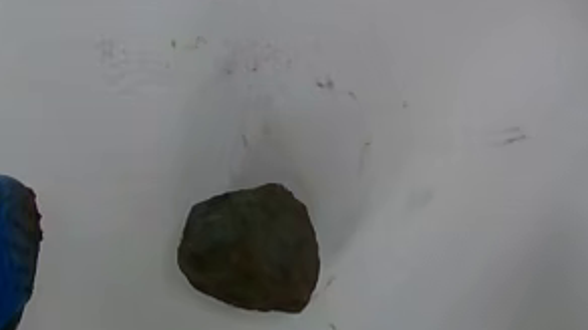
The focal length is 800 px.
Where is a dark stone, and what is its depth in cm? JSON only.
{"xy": [248, 250], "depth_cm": 13.5}
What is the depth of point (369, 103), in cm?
14.7
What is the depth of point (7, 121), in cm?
14.5
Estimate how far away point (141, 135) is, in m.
0.147
